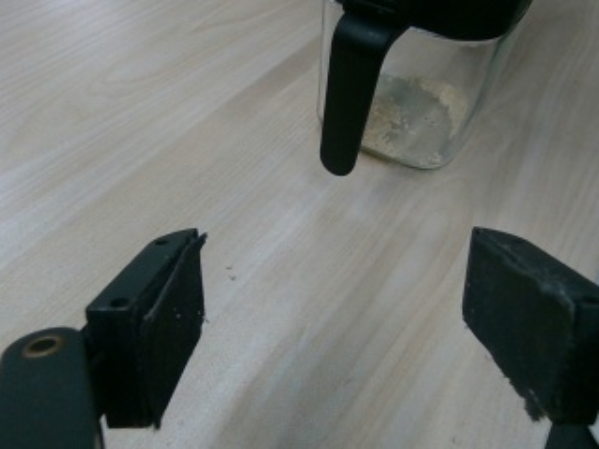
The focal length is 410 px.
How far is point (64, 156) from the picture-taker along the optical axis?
0.642 ft

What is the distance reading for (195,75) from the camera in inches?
9.36

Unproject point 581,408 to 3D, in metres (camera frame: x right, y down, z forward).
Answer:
(0.049, 0.032, 0.069)

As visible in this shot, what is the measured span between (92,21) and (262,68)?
130 mm

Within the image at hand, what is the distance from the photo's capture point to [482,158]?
0.657ft

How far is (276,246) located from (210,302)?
0.114ft

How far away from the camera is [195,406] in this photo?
0.424 ft

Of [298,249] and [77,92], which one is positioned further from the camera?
[77,92]

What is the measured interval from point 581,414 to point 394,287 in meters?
0.088

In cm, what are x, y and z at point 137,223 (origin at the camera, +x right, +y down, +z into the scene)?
(-6.8, 0.0, 17.2)

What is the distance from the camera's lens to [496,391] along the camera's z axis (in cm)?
13.4

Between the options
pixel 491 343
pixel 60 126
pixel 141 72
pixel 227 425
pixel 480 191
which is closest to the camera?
pixel 491 343

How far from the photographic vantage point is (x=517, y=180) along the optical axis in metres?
0.192

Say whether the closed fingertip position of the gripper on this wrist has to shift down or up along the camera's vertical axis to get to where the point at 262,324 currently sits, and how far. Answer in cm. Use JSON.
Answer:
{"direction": "down", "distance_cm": 2.8}

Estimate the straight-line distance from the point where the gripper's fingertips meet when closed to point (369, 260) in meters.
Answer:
0.053

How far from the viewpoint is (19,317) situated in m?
0.146

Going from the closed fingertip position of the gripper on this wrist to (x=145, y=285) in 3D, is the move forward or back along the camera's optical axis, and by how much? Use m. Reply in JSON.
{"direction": "back", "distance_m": 0.043}

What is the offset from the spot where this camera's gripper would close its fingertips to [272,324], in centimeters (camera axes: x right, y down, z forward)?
(-2.0, 2.8, 3.3)

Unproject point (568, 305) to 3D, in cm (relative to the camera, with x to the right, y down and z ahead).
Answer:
(4.4, 1.4, 6.6)

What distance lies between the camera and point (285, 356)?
140 mm

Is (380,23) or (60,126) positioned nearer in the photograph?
(380,23)

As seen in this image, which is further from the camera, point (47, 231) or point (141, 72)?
point (141, 72)

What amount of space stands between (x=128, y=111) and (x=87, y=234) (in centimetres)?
8.1

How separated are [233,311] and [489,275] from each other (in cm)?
9.2

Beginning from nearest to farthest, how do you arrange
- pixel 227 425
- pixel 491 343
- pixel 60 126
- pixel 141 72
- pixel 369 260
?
pixel 491 343, pixel 227 425, pixel 369 260, pixel 60 126, pixel 141 72

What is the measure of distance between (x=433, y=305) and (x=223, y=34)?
21.8 centimetres

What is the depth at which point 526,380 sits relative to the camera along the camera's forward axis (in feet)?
0.252
